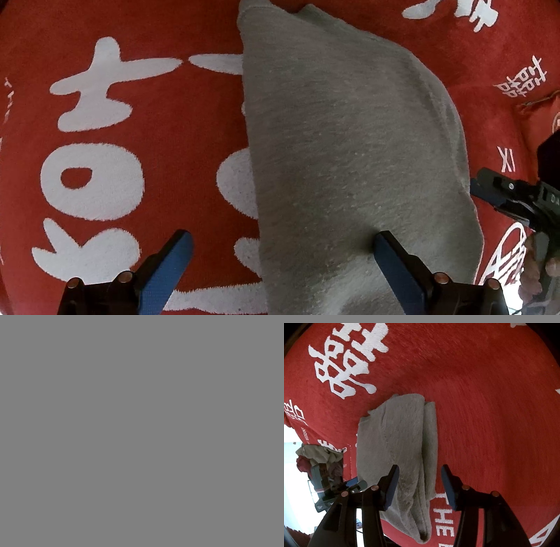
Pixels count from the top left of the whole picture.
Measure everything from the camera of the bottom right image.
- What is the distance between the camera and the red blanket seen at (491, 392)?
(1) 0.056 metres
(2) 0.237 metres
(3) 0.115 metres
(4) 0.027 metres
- 3
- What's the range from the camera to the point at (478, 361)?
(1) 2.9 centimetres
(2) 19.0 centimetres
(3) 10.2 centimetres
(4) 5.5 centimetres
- 3
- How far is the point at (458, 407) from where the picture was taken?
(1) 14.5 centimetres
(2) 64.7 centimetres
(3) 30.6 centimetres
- 1
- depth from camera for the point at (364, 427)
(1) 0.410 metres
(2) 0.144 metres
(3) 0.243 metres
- 3
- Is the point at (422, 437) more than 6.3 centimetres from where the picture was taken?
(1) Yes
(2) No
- 1
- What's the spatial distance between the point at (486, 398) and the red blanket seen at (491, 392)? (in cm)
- 1.4 centimetres
